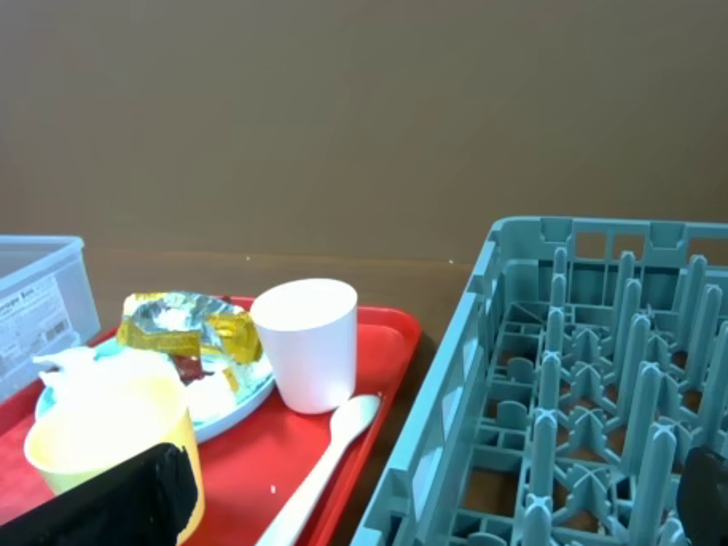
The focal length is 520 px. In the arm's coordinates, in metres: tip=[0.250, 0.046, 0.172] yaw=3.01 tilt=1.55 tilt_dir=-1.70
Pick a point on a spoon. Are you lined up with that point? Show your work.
Spoon: at (324, 470)
Going straight down, the gripper lands: below the picture
Error right in the picture ≈ -0.076 m
Error up in the picture ≈ 0.173 m
Picture right, in the arm's axes = (cos(yaw), sin(yaw)) = (cos(3.01), sin(3.01)) = (-0.991, 0.131)
Picture up, in the arm's axes = (-sin(yaw), cos(yaw)) = (-0.131, -0.991)
Move = error right · picture right + error up · picture up = -0.076 · (-0.991, 0.131) + 0.173 · (-0.131, -0.991) = (0.053, -0.181) m
Target = tip + move = (0.250, 0.046) + (0.053, -0.181) = (0.303, -0.135) m
Distance to move = √(0.053² + (-0.181)²) = 0.189 m
Lined up (within 0.02 m)? 0.189 ≥ 0.02, so no
